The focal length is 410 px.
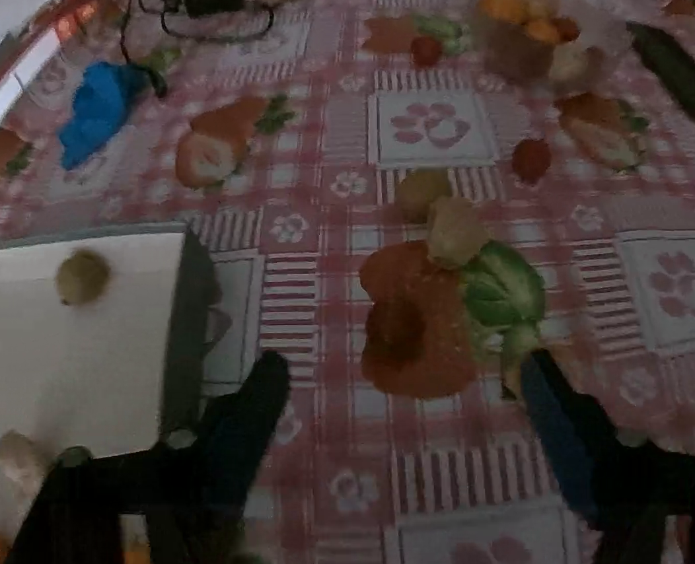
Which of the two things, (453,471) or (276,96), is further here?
(276,96)

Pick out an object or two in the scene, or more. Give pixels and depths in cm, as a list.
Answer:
- white tray (83,344): 18.0 cm
- dark red fruit (394,331): 15.8 cm
- bench (347,463): 14.7 cm
- counter (448,463): 14.3 cm

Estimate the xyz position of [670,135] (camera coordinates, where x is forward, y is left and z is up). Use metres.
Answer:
(0.211, -0.231, 0.104)

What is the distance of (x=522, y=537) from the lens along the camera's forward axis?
0.406 feet

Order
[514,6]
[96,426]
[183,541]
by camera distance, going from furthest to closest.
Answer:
[514,6]
[96,426]
[183,541]

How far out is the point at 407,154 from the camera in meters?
0.219

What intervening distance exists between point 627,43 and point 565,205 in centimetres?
15.6

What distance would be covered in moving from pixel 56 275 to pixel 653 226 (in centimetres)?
32.9

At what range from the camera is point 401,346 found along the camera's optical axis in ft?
0.543

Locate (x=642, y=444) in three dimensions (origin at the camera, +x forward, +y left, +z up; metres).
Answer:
(0.062, -0.058, -0.035)

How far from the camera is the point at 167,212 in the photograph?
0.218 meters

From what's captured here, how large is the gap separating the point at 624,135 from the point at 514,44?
9.8 centimetres

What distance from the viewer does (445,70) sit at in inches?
10.07

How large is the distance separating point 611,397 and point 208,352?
0.585 ft

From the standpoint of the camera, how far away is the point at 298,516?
5.47 inches

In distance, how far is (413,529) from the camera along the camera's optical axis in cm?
13.2

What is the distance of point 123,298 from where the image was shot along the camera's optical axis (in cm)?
19.0
